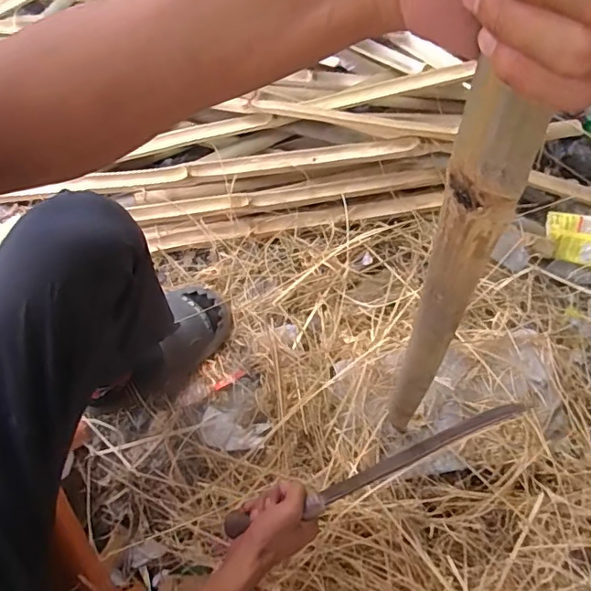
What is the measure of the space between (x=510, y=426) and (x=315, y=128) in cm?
61.0

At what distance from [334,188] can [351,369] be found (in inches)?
13.55

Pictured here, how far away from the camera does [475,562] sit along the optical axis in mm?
738

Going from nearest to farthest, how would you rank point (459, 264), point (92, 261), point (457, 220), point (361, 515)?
point (457, 220), point (459, 264), point (92, 261), point (361, 515)

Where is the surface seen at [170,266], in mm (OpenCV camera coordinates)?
(-228, -53, 916)

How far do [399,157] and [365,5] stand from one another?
30.26 inches

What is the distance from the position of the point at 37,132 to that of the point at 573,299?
0.98 meters

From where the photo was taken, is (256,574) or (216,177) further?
(216,177)

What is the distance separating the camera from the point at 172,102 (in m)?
0.26

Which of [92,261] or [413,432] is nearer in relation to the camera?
[92,261]

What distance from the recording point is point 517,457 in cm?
77.8

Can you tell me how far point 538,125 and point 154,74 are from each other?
0.563 feet

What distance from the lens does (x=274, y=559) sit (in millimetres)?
598

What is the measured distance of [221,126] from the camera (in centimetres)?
93.4

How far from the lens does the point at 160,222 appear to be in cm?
91.8

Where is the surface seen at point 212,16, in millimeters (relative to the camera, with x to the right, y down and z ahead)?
(-37, -124, 221)

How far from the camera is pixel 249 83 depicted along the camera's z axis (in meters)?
0.26

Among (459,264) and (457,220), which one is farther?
(459,264)

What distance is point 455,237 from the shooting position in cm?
29.7

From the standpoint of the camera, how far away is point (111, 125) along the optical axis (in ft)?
0.86

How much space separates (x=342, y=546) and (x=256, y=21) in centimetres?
71.0

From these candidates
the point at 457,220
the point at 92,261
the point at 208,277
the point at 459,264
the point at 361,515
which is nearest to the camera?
the point at 457,220

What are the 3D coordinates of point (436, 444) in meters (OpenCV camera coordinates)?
(0.174, 0.184, 0.656)
